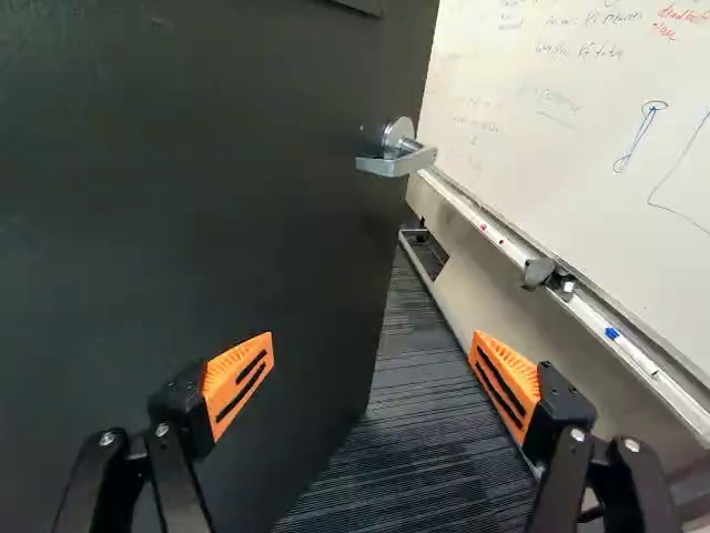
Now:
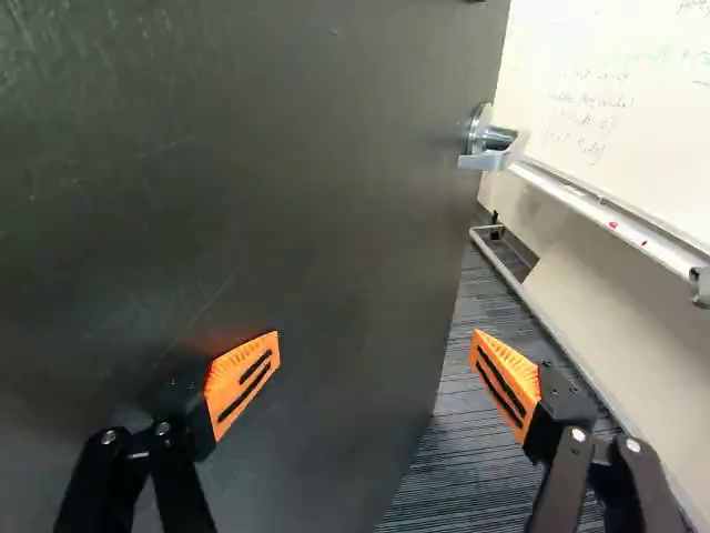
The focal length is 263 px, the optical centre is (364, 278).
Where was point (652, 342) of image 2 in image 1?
[515, 326]
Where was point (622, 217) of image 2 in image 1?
[492, 221]
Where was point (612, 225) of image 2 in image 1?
[482, 228]
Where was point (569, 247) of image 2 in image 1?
[467, 248]
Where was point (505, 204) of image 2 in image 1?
[429, 211]
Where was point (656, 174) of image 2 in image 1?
[513, 187]
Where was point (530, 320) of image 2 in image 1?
[436, 312]
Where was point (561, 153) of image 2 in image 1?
[458, 167]
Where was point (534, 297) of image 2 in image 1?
[441, 293]
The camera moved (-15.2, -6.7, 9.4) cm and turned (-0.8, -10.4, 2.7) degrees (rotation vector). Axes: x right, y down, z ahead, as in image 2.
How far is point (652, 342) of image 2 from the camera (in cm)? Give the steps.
Same point in image 1: (515, 326)
Lens distortion: too large to triangulate
Depth by eye ≈ 85.2 cm
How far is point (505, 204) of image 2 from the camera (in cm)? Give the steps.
Same point in image 1: (429, 211)
Lens distortion: small
With the camera's turn undone = (429, 211) rotated by (0.8, 10.4, -2.7) degrees = (479, 198)
Shift in x = 479 - 505 = -26 px
Pixels from centre = 479 - 364 = 115 px
Depth = (focal length * move right - pixels from centre * move ahead) / shift = (263 * (-15.2) - 115 * 9.4) / (-26) = (-3997.6 - 1081) / (-26) = -5078.6 / (-26) = 195.3 cm
